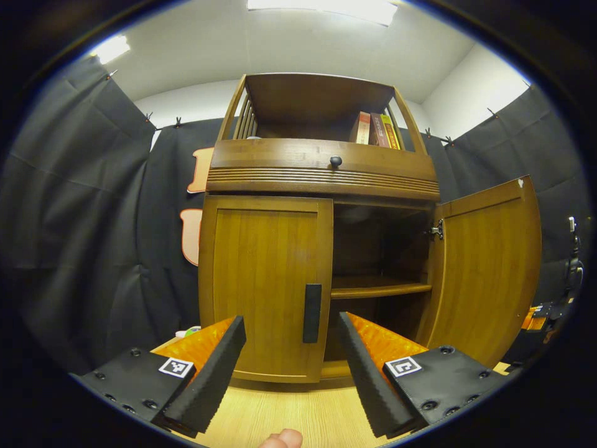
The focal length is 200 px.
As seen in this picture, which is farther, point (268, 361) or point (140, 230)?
point (140, 230)

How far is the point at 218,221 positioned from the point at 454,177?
1422 millimetres

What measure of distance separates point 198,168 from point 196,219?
318 mm

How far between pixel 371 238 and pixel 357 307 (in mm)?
334

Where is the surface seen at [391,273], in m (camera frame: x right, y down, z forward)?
(0.331, 0.196, 0.631)

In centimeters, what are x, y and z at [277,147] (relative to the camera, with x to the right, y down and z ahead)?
(-4.7, -20.2, 43.1)

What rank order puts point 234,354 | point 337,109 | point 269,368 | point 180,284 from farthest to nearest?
point 180,284, point 337,109, point 269,368, point 234,354

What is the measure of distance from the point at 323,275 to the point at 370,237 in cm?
42.8

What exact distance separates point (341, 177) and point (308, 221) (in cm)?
13.1

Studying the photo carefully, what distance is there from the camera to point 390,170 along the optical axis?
0.424 meters

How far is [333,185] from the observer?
412 millimetres

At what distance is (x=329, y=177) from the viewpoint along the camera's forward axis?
41.5 cm

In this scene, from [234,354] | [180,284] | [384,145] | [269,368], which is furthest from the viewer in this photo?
[180,284]

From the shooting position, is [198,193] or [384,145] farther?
[198,193]

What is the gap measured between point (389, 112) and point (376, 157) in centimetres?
43.0

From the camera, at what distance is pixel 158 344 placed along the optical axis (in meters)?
0.709

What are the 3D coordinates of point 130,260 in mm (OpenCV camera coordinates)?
(-842, 205, 719)

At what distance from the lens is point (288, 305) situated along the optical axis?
1.258 feet

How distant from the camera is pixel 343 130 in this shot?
84.4cm

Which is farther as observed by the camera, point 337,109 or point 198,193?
point 198,193

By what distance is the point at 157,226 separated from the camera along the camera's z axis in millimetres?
896

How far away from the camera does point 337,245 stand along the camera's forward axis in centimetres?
73.4

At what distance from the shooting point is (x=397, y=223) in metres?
0.626
